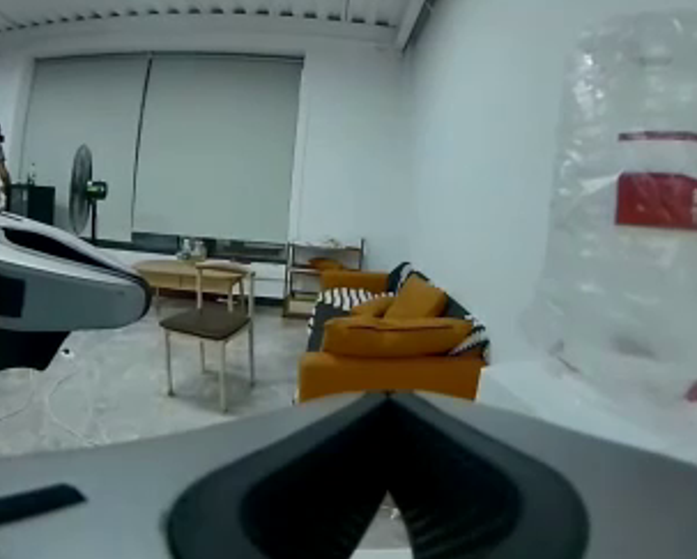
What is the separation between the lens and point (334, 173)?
3.22m

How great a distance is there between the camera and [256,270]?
11.745 feet

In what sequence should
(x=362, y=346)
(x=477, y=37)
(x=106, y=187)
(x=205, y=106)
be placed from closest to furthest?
(x=362, y=346) < (x=477, y=37) < (x=106, y=187) < (x=205, y=106)

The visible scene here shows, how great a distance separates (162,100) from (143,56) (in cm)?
61.8

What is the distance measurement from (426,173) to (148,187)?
2.99 metres

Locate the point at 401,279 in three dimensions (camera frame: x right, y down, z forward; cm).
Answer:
(39.4, 0.4, 257.9)

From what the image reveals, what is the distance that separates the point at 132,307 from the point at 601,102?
0.47 m

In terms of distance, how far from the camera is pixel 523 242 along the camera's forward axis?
100.9 cm

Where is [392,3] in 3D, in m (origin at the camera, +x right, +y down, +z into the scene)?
(0.334, -2.458, 2.489)

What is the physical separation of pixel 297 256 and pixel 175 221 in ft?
4.59

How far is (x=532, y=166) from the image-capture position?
0.94 m

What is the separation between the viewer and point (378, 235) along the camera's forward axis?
10.794 feet

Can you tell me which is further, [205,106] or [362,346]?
[205,106]

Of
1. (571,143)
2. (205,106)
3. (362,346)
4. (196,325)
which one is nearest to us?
(571,143)

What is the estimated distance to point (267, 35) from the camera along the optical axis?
2966mm

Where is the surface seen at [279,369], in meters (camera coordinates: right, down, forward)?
(-0.450, 0.586, 2.273)

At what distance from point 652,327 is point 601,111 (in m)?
0.25

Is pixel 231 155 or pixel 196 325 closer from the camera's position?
pixel 196 325

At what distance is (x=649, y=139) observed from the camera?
0.25 meters

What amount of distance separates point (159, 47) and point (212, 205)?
181.6 cm

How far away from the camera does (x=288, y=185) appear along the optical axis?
3.42 metres

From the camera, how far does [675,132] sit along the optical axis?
0.23m

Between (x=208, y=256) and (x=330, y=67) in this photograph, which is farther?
(x=208, y=256)
